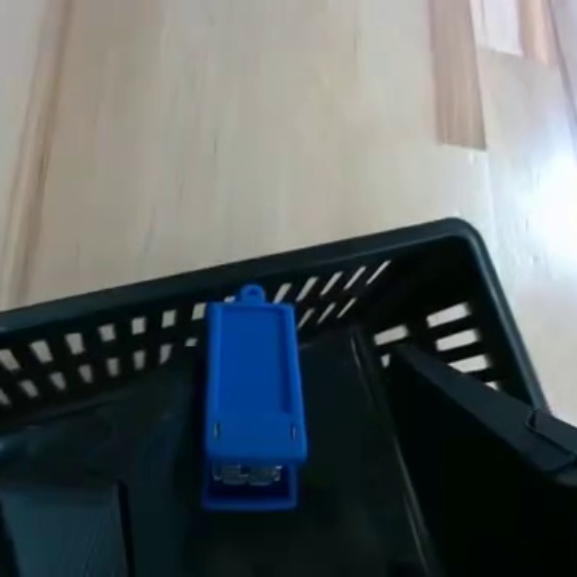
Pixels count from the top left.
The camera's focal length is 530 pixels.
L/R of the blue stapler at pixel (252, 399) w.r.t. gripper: left
